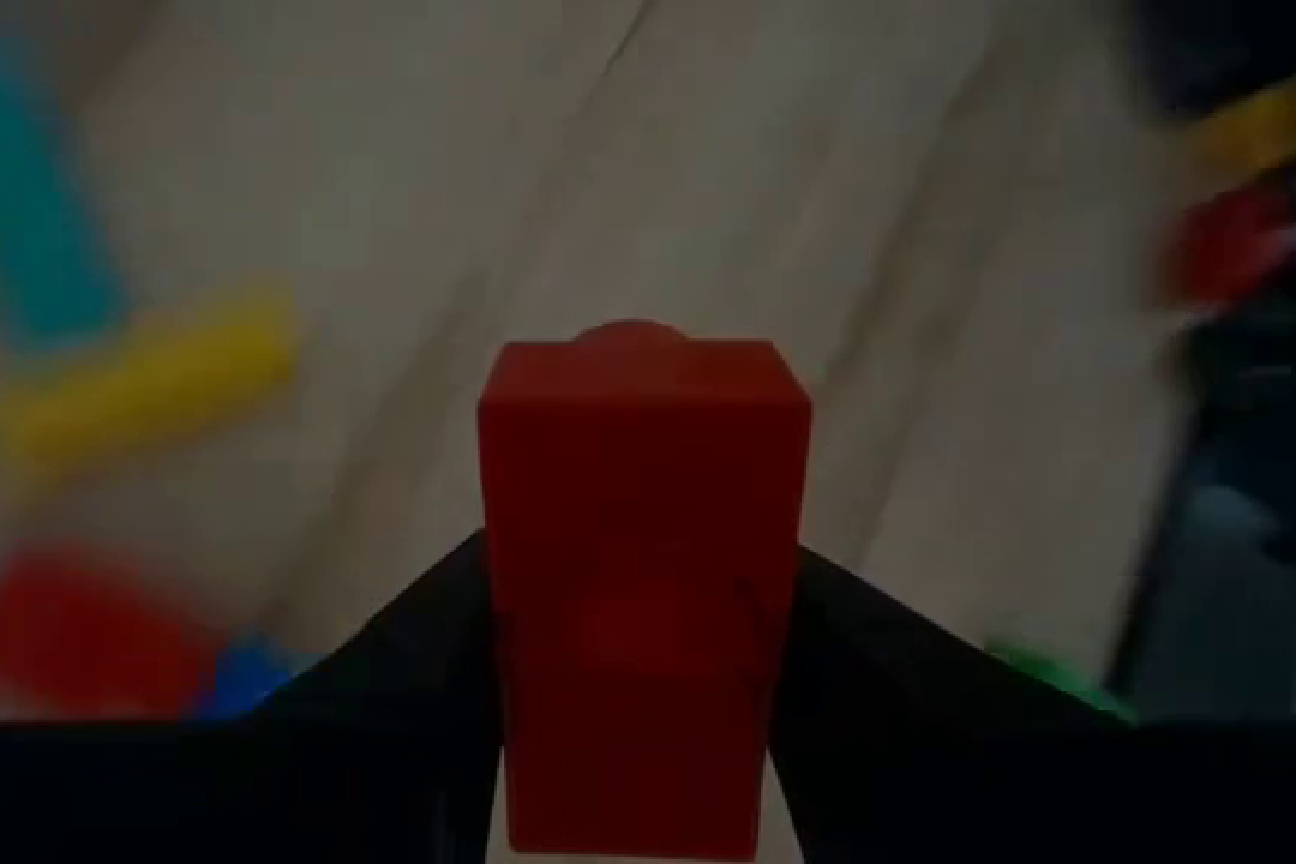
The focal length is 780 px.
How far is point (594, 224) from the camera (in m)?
0.27
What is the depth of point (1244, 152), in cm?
40.7
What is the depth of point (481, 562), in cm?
9.4
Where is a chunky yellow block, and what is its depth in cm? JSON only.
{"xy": [133, 394], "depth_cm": 19.6}
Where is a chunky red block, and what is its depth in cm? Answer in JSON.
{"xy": [644, 421], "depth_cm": 7.3}
